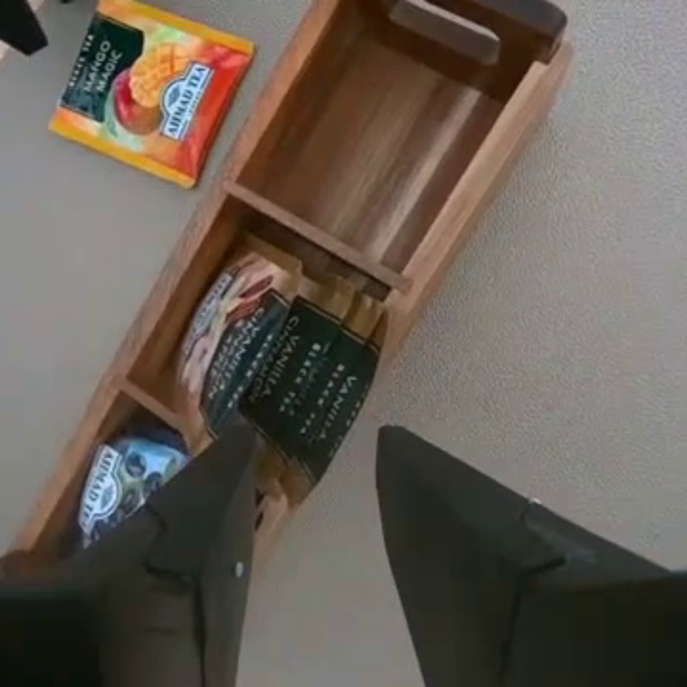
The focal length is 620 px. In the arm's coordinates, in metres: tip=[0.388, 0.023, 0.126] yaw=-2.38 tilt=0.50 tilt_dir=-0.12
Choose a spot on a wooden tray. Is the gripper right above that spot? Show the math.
Wooden tray: at (413, 84)
Spot straight below the gripper: (405, 405)
Offset right in the image ≈ 0.004 m
Offset up in the image ≈ 0.118 m
Image right, in the arm's axes = (cos(yaw), sin(yaw)) = (cos(-2.38), sin(-2.38)) = (-0.724, -0.690)
Image up, in the arm's axes = (-sin(yaw), cos(yaw)) = (0.690, -0.724)
Move = offset right · image right + offset up · image up = 0.004 · (-0.724, -0.690) + 0.118 · (0.690, -0.724) = (0.079, -0.088) m
Goal = tip + move = (0.388, 0.023) + (0.079, -0.088) = (0.467, -0.065) m
Distance to move = √(0.079² + (-0.088)²) = 0.118 m
Lined up (within 0.02 m)? 0.118 ≥ 0.02, so no
